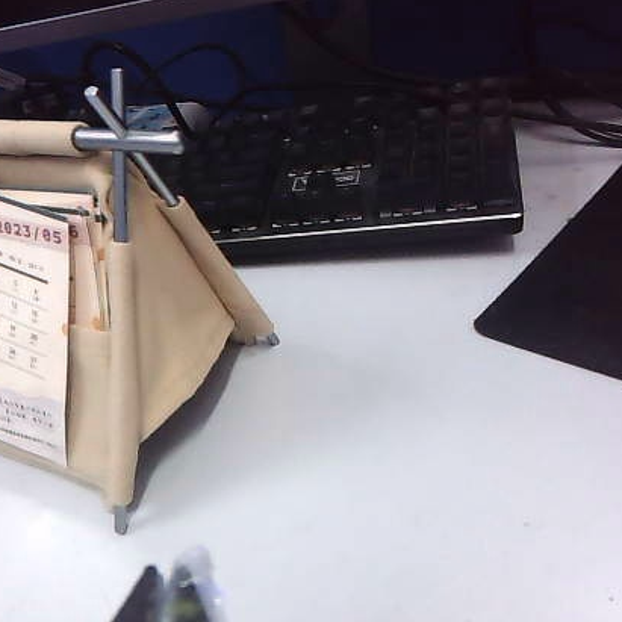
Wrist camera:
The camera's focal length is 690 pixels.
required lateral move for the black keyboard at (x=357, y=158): right
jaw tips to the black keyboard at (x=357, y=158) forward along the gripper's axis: 35.2 centimetres
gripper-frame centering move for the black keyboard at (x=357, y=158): right 8.1 centimetres / down 6.3 centimetres
